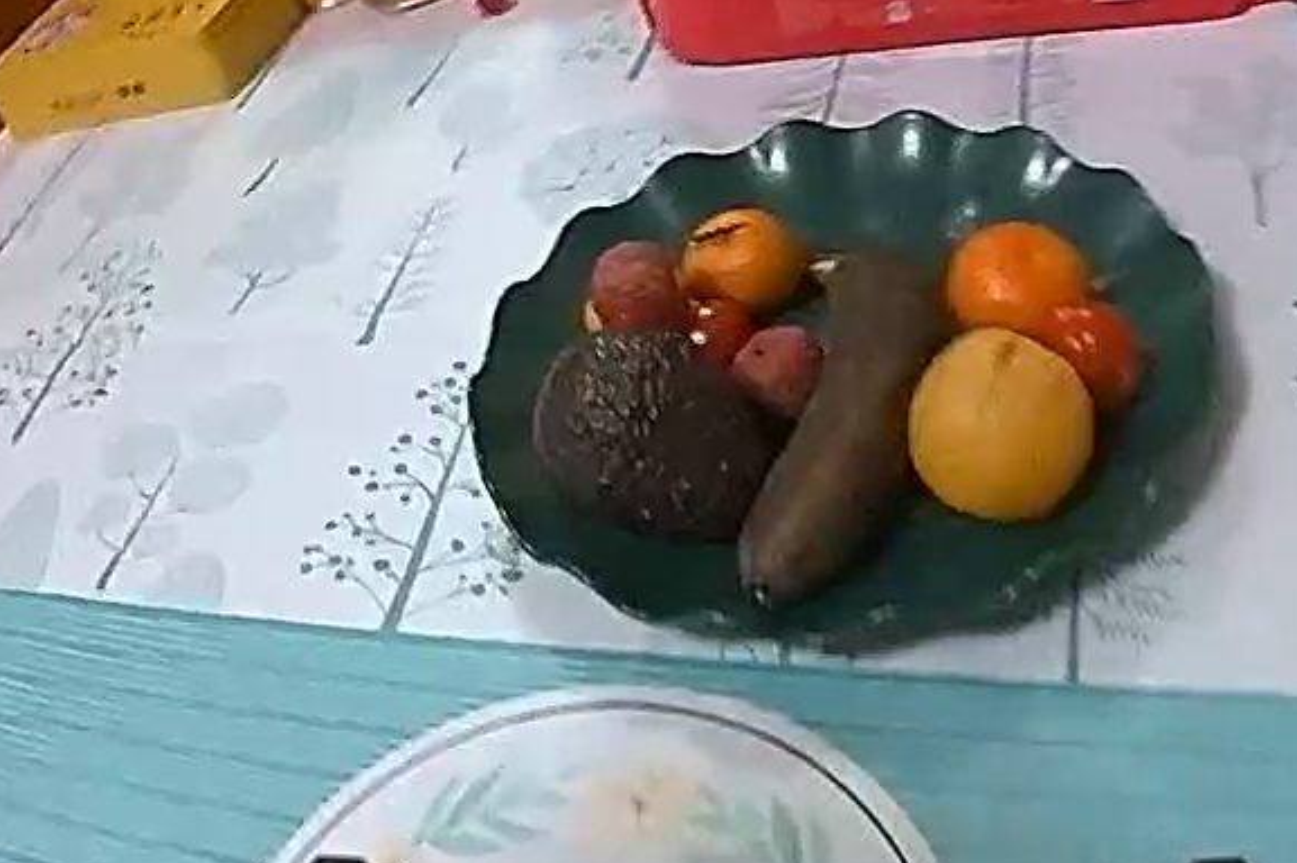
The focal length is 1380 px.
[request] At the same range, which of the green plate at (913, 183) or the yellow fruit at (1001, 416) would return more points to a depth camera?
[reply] the green plate
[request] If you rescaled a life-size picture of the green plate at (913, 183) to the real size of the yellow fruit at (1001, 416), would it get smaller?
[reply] yes
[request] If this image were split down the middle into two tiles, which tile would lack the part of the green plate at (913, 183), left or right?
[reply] left
